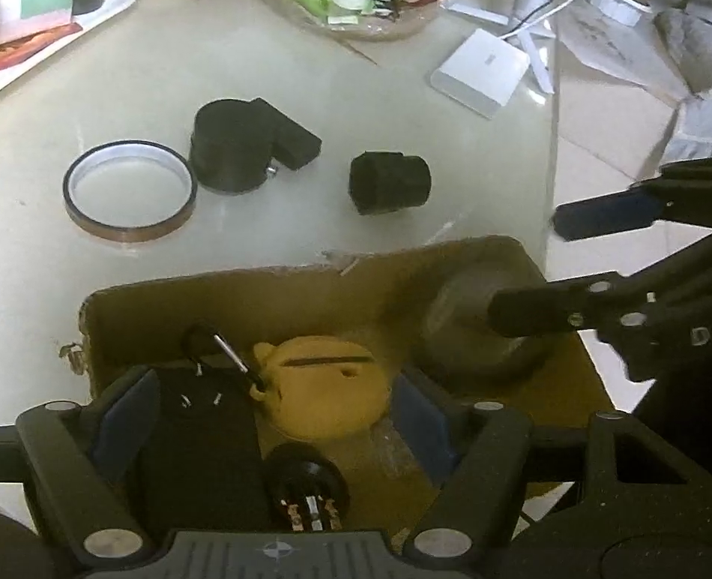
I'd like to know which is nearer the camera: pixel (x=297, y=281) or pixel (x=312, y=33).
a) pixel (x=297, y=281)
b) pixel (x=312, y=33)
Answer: a)
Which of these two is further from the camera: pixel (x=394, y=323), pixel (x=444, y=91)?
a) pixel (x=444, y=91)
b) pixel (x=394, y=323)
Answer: a)
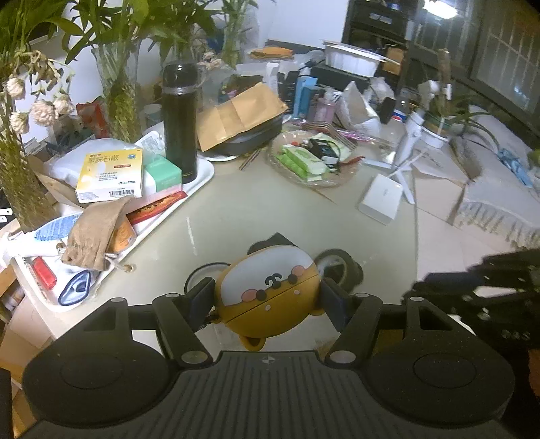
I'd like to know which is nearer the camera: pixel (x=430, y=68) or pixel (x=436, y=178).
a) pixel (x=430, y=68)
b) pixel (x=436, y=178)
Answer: b)
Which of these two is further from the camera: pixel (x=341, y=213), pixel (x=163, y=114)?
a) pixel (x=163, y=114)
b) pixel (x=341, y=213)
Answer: b)
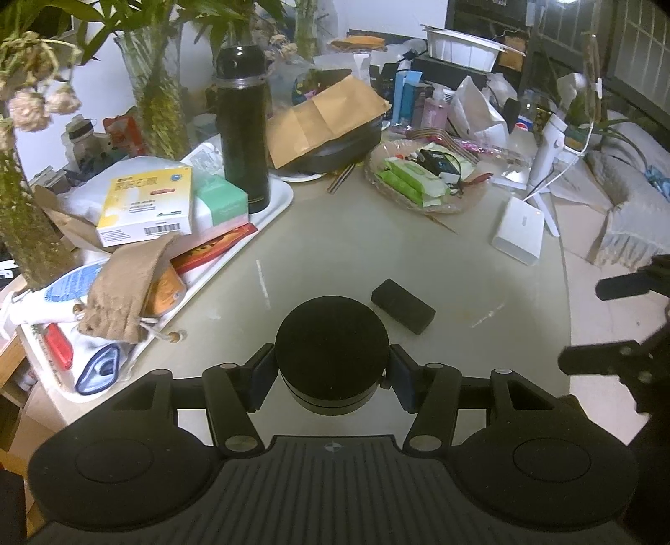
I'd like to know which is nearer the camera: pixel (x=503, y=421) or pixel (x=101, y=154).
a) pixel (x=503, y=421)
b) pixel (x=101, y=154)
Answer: a)
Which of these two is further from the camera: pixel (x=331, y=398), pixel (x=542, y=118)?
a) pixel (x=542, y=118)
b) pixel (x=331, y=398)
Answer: a)
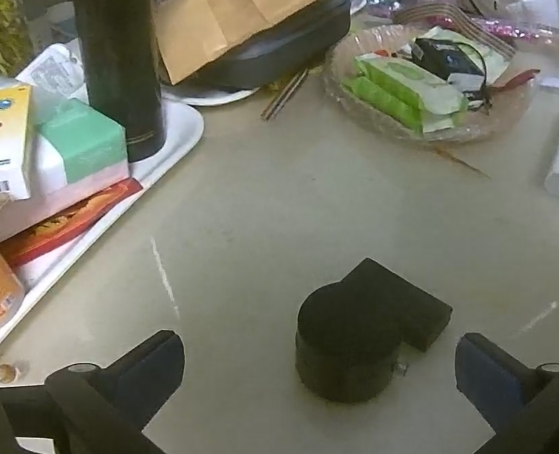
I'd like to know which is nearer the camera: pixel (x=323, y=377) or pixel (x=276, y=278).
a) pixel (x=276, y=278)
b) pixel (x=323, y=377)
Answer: b)
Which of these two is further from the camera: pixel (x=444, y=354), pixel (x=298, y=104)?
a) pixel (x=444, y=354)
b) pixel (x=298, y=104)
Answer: b)
